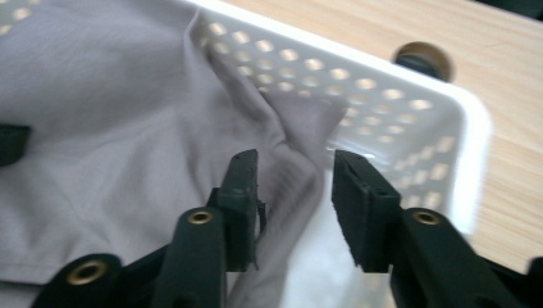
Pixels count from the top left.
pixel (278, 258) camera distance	18.3 cm
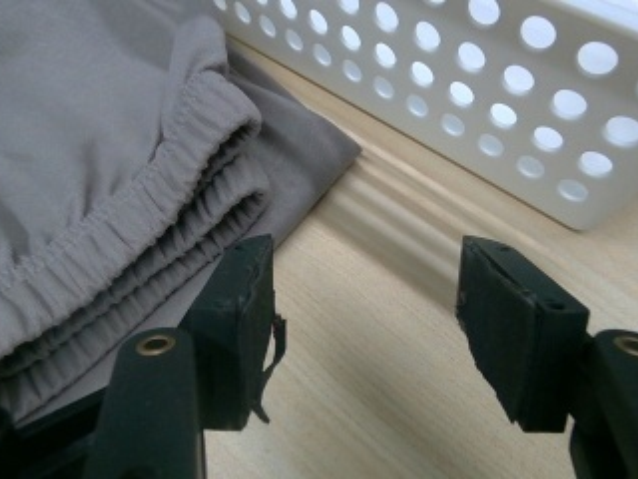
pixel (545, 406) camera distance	7.1 cm
